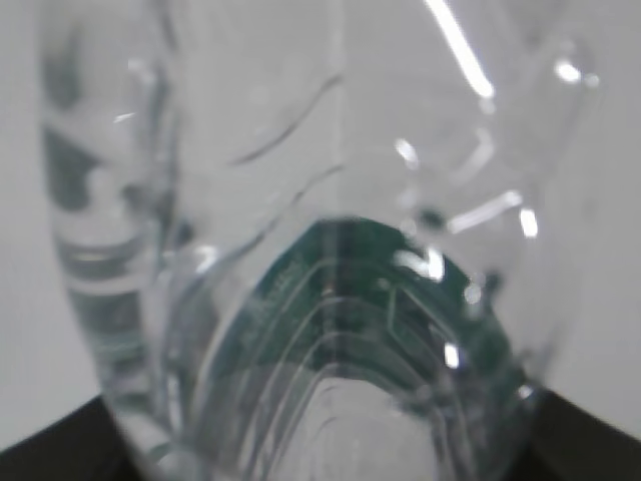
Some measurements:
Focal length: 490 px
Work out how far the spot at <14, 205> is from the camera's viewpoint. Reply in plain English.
26.9 cm, roughly.
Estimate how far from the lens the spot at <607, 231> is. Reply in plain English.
Somewhere near 28.6 cm.
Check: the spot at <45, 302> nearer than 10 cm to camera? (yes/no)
no
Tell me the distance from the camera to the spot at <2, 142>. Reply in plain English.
The camera is 25.5 cm from the spot at <2, 142>.
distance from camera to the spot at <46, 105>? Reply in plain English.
It's about 28.0 cm away.
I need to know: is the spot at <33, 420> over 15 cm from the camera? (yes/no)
yes
